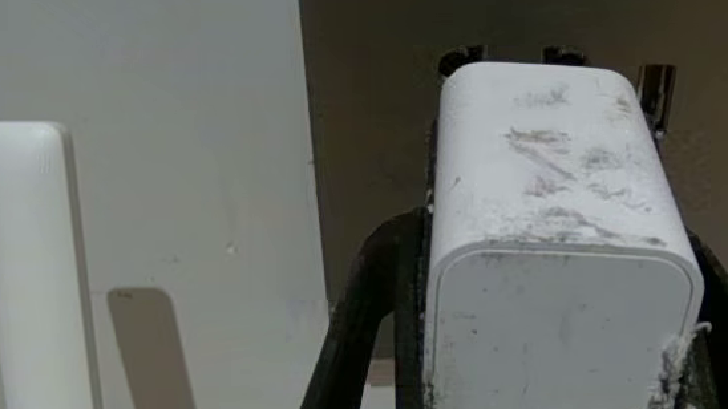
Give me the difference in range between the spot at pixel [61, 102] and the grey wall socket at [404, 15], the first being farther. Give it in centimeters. 2.9 cm
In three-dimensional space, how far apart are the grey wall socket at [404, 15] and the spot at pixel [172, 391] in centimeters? 10.9 cm
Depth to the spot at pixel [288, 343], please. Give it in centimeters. 19.4 cm
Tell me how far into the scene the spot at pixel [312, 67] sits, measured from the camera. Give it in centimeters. 14.9 cm
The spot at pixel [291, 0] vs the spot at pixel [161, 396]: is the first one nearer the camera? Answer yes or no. yes
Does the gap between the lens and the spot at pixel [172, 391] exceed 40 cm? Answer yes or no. no
